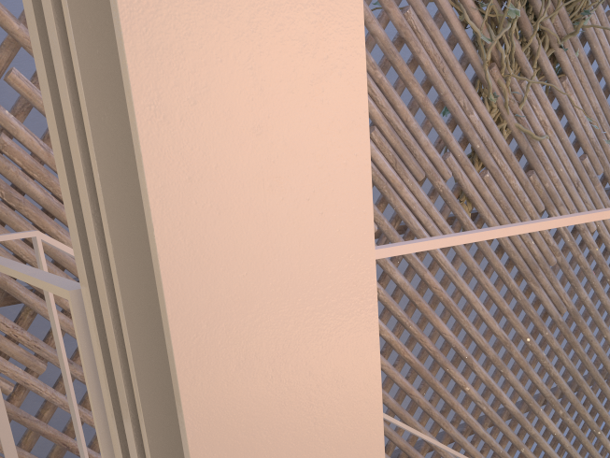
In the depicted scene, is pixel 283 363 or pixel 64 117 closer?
pixel 283 363

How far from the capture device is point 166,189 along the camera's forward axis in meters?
0.45

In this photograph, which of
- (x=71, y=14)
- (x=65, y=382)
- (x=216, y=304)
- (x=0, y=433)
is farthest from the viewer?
(x=65, y=382)

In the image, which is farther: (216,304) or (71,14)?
(71,14)

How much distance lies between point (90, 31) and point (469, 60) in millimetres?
2236

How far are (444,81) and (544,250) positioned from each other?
2.48 ft

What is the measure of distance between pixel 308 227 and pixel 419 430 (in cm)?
219

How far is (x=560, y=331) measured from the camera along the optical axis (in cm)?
304

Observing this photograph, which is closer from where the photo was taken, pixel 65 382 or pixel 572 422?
pixel 65 382

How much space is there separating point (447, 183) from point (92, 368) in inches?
157

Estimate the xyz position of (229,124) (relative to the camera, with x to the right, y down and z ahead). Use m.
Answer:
(-0.04, -0.05, 0.47)

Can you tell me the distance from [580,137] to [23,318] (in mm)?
2073

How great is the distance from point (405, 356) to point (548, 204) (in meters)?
0.83

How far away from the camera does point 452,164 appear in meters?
2.58

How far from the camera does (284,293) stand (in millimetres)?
490

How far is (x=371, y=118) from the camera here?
2.39 metres

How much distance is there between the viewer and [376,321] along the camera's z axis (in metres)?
0.53

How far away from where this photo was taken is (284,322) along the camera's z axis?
49 cm

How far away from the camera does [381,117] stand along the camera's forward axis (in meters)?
2.38

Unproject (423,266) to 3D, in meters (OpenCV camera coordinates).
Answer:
(0.38, 0.12, 2.52)

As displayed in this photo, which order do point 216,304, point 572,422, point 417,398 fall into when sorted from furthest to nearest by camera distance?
1. point 572,422
2. point 417,398
3. point 216,304

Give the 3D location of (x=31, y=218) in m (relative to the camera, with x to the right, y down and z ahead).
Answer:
(-0.59, -0.01, 1.78)

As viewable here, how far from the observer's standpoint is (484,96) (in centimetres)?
268
